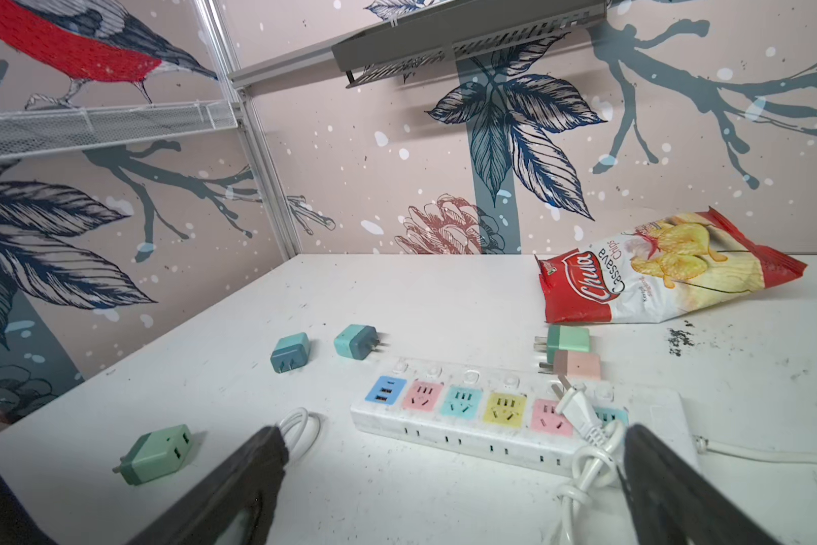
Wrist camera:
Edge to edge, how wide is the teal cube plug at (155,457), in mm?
About 45 millimetres

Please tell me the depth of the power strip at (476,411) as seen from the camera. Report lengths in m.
About 0.313 metres

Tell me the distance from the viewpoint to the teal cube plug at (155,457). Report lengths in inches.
About 13.4 inches

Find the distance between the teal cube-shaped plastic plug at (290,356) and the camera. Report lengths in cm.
About 46.1 centimetres

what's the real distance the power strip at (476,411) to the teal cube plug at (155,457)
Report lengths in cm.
About 32.5 centimetres

